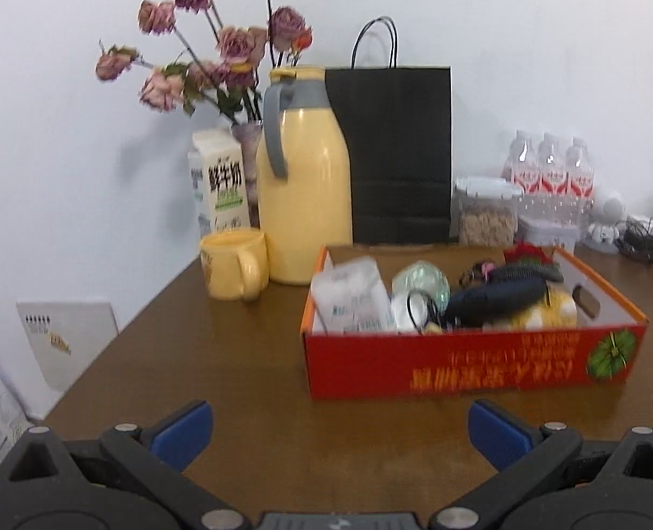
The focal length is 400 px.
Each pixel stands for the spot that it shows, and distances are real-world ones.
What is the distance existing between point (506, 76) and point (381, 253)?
19.06 inches

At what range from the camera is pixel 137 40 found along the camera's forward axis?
28.66 inches

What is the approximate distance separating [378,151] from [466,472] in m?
0.54

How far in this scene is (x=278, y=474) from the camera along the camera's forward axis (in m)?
0.26

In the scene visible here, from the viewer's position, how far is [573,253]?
692mm

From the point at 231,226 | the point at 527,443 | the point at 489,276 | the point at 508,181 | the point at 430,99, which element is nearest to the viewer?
the point at 527,443

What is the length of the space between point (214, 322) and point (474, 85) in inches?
25.16

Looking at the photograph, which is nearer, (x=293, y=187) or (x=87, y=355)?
(x=293, y=187)

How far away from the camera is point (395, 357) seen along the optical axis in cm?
31.5

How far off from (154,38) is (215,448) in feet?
2.74

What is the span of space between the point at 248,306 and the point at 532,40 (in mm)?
735

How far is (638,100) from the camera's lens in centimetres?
63.2

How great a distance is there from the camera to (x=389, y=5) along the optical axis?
2.157 feet

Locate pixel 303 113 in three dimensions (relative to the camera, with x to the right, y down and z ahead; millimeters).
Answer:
(-33, -211, 529)

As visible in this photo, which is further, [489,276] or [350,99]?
[350,99]

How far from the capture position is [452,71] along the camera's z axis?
0.69 metres

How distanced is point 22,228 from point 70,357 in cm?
42.3

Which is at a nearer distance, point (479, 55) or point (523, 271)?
point (523, 271)

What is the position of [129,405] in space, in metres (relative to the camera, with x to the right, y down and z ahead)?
(-0.196, 0.133, 0.343)

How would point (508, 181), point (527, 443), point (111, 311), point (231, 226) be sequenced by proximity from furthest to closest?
point (111, 311) > point (508, 181) > point (231, 226) > point (527, 443)

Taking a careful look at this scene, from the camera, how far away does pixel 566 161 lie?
69.4 cm

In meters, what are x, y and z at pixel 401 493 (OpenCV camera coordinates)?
(0.051, 0.156, 0.240)

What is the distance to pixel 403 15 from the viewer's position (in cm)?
66.2
